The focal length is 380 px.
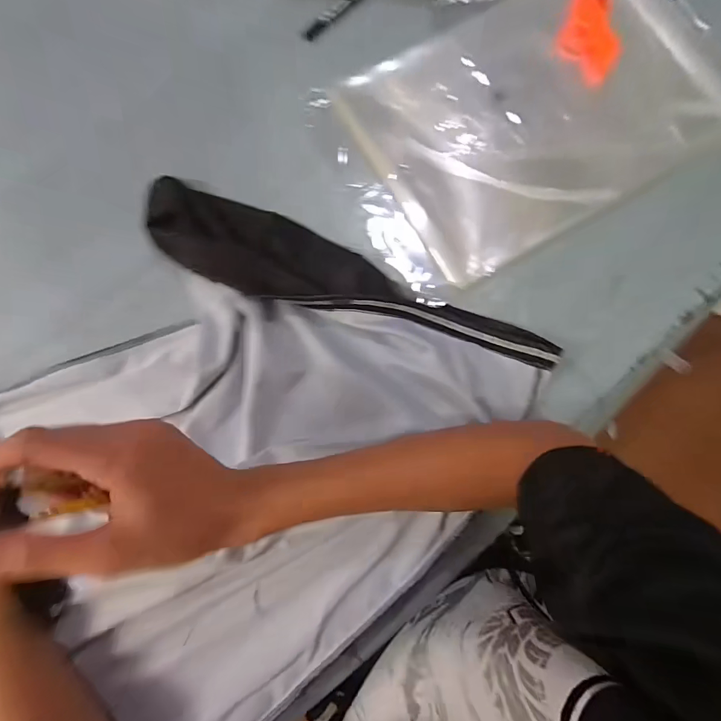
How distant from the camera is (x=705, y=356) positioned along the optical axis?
1.160 meters

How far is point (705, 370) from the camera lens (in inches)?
45.56

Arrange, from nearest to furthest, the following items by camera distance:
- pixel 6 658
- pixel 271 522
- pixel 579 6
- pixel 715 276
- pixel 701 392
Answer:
1. pixel 271 522
2. pixel 6 658
3. pixel 715 276
4. pixel 579 6
5. pixel 701 392

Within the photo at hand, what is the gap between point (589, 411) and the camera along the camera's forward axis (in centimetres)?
34.7

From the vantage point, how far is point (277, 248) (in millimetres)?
379

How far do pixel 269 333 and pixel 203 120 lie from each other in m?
0.302

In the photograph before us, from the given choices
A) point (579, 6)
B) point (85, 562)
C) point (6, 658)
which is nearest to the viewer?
point (85, 562)

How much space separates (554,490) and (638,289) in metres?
0.260

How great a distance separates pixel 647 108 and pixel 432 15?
26.3cm

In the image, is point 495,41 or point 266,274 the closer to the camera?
point 266,274

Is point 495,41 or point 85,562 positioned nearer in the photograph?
point 85,562

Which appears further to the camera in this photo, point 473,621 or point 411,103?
point 411,103

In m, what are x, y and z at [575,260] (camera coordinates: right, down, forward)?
(0.221, -0.102, 0.377)

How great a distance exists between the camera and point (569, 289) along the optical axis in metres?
0.374

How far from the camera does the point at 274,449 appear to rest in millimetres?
339

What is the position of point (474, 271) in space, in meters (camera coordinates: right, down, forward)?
(0.113, -0.088, 0.367)

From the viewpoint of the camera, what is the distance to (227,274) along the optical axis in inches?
14.14

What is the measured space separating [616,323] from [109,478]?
1.406ft

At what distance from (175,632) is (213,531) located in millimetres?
187

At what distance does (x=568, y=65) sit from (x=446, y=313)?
335mm

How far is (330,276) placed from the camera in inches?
14.81

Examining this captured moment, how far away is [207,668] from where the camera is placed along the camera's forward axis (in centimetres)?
32.5

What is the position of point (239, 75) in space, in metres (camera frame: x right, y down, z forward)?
(-0.148, -0.350, 0.472)
